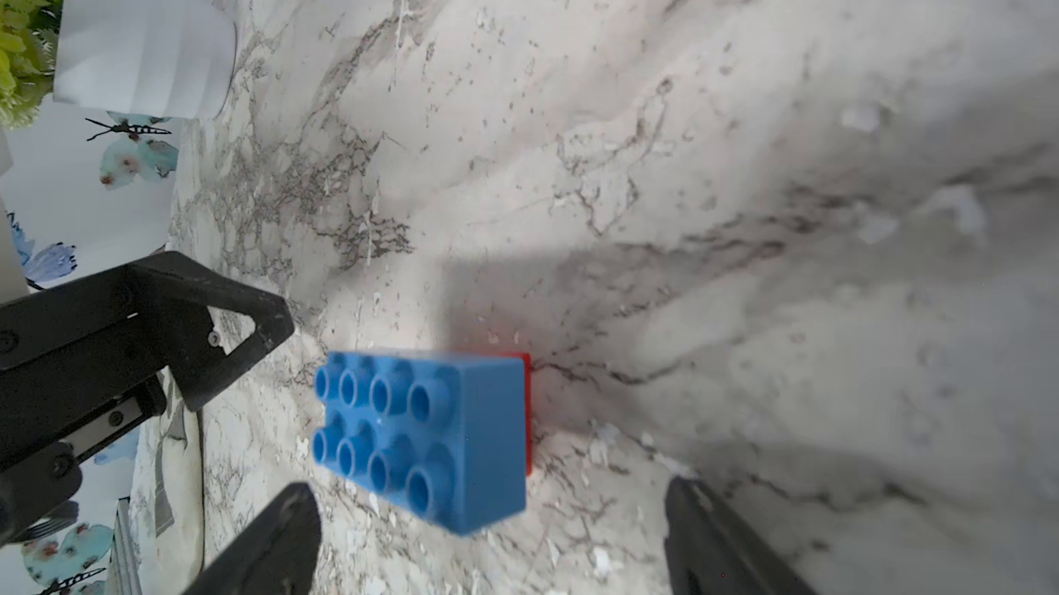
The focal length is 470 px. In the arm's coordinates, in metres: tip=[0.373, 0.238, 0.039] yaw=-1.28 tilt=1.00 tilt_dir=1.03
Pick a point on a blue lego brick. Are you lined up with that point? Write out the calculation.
Blue lego brick: at (431, 432)
Spot straight below the gripper: (581, 483)
Error right in the image: about -0.016 m
Error up in the image: about 0.013 m
Image right, in the arm's axes = (cos(yaw), sin(yaw)) = (cos(-1.28), sin(-1.28)) = (0.287, -0.958)
Image up, in the arm's axes = (-sin(yaw), cos(yaw)) = (0.958, 0.287)
Move = error right * image right + error up * image up = -0.016 * (0.287, -0.958) + 0.013 * (0.958, 0.287) = (0.008, 0.019) m
Target = tip + move = (0.373, 0.238) + (0.008, 0.019) = (0.381, 0.257) m
Distance to move = sqrt(0.008^2 + 0.019^2) = 0.021 m
Lined up (within 0.02 m)? 0.021 >= 0.02, so no
